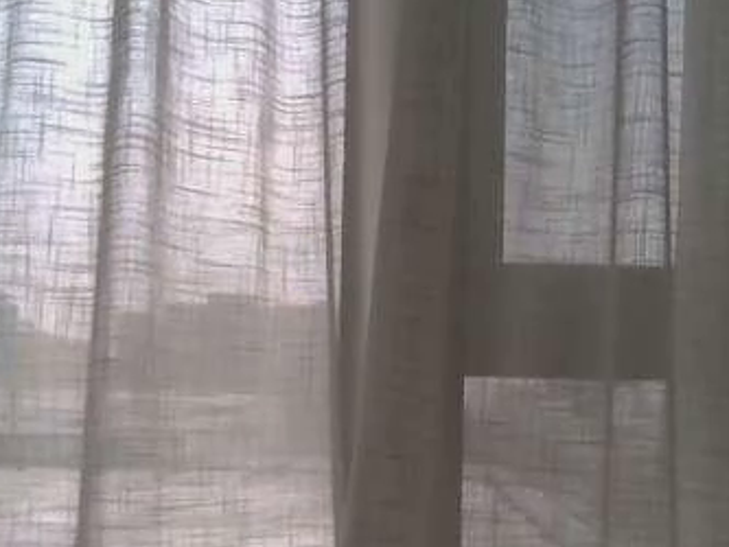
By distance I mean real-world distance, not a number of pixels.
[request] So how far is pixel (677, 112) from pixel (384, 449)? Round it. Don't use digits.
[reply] Two hundred sixty-three centimetres.
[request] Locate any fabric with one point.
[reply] (408, 287)
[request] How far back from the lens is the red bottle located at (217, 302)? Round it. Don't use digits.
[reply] Not in view.
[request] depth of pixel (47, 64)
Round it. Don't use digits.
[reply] Five hundred ninety centimetres.
